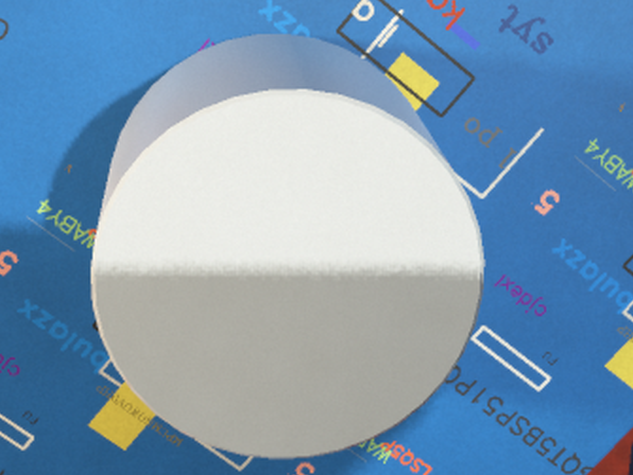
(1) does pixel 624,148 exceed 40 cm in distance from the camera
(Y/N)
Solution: N
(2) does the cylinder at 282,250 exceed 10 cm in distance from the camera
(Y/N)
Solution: Y
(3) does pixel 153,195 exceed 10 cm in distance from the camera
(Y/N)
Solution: Y
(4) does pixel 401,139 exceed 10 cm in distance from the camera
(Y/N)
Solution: Y
